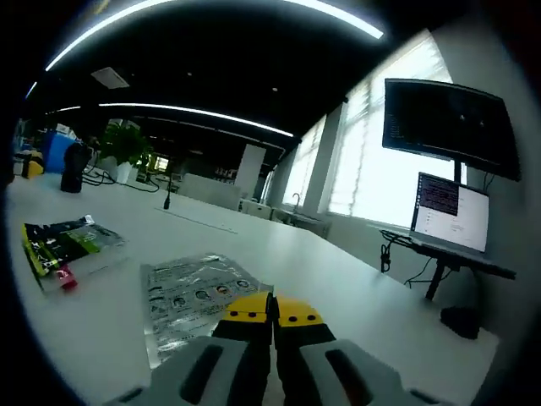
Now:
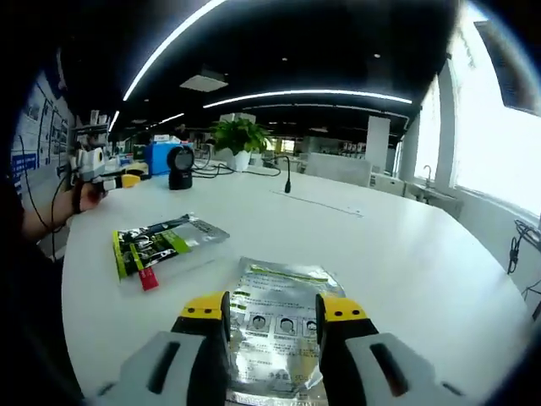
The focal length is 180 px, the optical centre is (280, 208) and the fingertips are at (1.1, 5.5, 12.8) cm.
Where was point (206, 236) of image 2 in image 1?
[109, 239]
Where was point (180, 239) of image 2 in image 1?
[86, 240]
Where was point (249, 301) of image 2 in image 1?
[163, 292]
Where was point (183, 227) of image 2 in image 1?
[84, 229]
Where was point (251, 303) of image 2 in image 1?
[166, 294]
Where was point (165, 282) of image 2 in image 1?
[81, 280]
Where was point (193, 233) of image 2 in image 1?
[97, 236]
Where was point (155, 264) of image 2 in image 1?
[68, 262]
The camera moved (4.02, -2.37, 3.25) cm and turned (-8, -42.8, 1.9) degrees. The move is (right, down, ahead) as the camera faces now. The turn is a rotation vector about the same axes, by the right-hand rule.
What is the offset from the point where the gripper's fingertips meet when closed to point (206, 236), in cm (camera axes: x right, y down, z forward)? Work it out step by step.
Match in image 1: (109, 239)
Lens distortion: too large to triangulate
Estimated depth ≈ 22.0 cm
Right of the camera ≈ -9.8 cm
Down from the camera ≈ 3.7 cm
From the fingertips = (right, down, depth) − fingertips = (-9.8, 3.7, 22.0) − (1.1, 5.5, 12.8) = (-10.9, -1.8, 9.2) cm
Is that point where the fingertips would close? no
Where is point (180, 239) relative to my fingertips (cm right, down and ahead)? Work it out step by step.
Match in image 1: (86, 240)
Lens distortion: too large to triangulate
Estimated depth ≈ 20.1 cm
Right of the camera ≈ -12.8 cm
Down from the camera ≈ 4.0 cm
From the fingertips = (right, down, depth) − fingertips = (-12.8, 4.0, 20.1) − (1.1, 5.5, 12.8) = (-13.9, -1.5, 7.3) cm
Is that point where the fingertips would close? no
